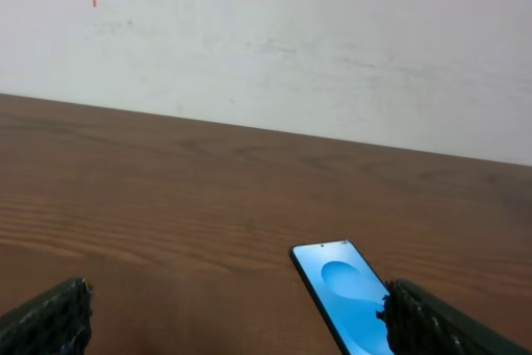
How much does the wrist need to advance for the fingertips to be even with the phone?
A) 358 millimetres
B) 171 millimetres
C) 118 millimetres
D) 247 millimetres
B

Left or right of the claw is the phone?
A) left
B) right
B

